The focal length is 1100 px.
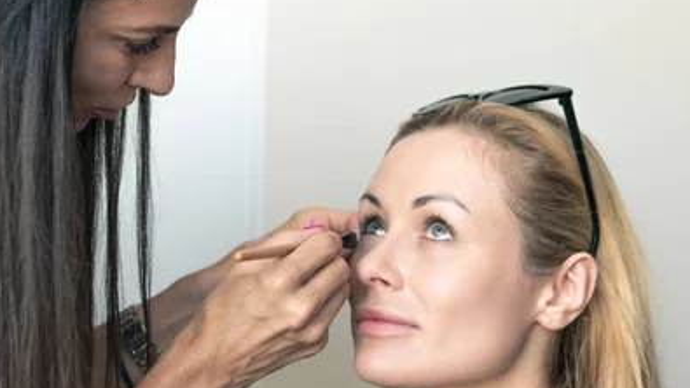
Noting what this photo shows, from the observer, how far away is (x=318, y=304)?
3.59ft

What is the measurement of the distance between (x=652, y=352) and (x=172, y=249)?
2.31 feet

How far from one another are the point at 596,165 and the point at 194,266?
0.64 metres

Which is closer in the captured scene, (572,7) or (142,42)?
(142,42)

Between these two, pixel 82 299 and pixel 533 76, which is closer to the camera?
pixel 82 299

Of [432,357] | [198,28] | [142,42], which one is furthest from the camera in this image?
[198,28]

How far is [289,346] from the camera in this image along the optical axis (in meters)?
1.12

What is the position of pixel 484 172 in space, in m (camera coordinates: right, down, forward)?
(0.15, -0.02, 1.20)

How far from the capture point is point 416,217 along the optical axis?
3.94 feet

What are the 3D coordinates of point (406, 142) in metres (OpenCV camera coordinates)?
(0.07, -0.06, 1.27)

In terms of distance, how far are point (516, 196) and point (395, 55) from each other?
1.71 ft

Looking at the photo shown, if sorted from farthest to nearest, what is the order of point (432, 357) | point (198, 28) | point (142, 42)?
1. point (198, 28)
2. point (432, 357)
3. point (142, 42)

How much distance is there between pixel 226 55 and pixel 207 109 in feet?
0.27

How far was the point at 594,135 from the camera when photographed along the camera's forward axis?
1.83m

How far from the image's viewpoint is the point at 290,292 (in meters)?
1.08

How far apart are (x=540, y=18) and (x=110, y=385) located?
3.00 ft

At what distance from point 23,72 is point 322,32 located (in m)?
0.80

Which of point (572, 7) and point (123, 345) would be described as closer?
point (123, 345)

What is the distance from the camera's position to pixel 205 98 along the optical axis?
1596mm

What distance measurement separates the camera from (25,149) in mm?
866

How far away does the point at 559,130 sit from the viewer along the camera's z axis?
49.7 inches

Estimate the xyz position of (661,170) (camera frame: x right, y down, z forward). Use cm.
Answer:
(53, -4, 188)

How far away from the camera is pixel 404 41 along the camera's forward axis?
167cm
